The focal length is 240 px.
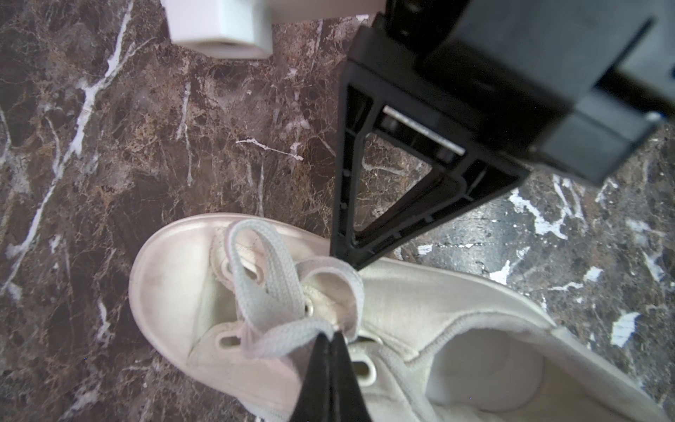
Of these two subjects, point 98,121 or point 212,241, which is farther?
point 98,121

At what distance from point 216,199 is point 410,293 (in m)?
0.15

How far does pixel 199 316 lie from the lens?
0.411 feet

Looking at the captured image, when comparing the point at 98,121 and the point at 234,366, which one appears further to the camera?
the point at 98,121

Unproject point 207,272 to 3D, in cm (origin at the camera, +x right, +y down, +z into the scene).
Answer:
(-6.4, 3.1, 12.7)

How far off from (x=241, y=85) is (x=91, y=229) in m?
0.16

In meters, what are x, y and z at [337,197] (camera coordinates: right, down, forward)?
(0.004, -0.005, 0.097)

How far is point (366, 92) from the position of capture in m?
0.07

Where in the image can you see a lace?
[263,292]

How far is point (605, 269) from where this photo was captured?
172 millimetres

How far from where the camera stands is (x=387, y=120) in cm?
7.6

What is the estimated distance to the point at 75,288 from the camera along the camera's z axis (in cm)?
17.7

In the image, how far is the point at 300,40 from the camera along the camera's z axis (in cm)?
20.2

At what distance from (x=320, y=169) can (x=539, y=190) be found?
0.17 m

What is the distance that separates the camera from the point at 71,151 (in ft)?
0.63

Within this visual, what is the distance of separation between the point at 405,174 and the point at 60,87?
0.29 m

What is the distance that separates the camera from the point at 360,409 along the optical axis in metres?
0.06

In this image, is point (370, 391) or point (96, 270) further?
point (96, 270)
